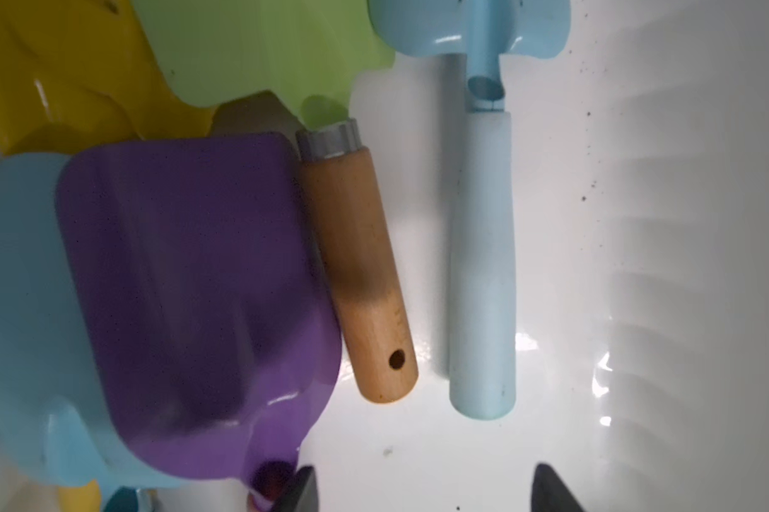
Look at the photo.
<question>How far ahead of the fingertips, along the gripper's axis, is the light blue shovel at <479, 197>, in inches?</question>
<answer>2.4 inches</answer>
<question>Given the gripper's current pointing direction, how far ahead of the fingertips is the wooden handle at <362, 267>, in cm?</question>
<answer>4.6 centimetres</answer>
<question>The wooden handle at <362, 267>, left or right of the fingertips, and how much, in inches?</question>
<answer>Left 0.7 inches</answer>
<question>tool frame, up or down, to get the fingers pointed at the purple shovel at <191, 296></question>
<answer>Up</answer>
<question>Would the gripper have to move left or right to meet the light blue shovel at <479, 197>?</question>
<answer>Right</answer>
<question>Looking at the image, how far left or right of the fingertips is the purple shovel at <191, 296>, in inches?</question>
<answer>Left 2.3 inches</answer>
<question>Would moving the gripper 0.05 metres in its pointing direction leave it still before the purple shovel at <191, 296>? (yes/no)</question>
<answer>No</answer>
